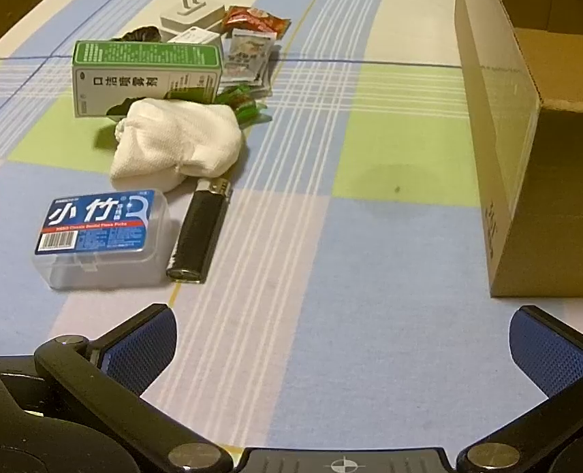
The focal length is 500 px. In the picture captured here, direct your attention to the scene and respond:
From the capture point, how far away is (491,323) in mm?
260

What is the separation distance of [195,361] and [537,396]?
7.02 inches

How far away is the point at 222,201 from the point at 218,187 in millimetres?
12

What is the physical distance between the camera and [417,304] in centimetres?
27.5

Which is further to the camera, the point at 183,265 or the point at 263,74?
the point at 263,74

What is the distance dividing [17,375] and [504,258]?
0.746 feet

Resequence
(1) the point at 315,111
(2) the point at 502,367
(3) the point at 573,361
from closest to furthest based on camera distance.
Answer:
(3) the point at 573,361
(2) the point at 502,367
(1) the point at 315,111

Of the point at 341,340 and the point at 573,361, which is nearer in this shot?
the point at 573,361

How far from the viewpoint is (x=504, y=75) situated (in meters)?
0.233

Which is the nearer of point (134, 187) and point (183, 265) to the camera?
point (183, 265)

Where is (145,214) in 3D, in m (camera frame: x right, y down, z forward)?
(-0.088, -0.012, 0.299)

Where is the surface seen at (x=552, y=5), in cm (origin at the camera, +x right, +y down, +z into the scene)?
(26.0, -22.9, 42.6)

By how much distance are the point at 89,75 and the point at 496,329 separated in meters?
0.326

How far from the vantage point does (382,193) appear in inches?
13.15

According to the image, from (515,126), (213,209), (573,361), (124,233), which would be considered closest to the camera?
(573,361)

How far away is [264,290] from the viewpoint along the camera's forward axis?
292mm

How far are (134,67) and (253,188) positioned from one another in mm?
129

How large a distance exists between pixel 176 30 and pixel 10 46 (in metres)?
0.264

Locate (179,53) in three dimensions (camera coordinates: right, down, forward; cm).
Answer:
(-8.7, -13.7, 36.5)

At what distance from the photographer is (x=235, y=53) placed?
17.16 inches

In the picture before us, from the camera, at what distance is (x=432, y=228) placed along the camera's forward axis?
0.310 meters

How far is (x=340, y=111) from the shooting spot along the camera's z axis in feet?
1.308

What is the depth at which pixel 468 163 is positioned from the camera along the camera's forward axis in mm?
344
